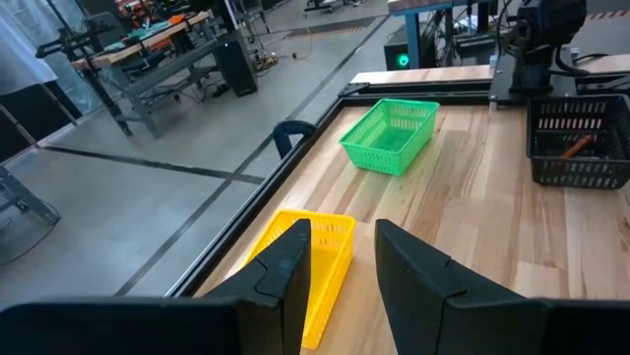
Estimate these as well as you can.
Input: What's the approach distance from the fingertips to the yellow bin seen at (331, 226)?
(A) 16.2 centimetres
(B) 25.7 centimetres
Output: B
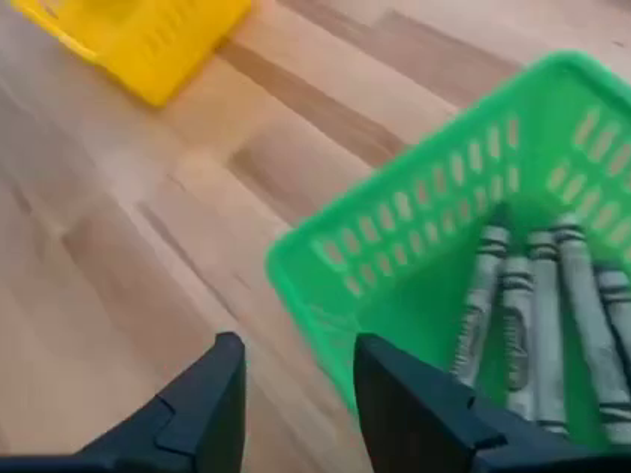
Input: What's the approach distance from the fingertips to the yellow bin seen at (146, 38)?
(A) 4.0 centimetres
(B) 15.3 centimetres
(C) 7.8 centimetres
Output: B
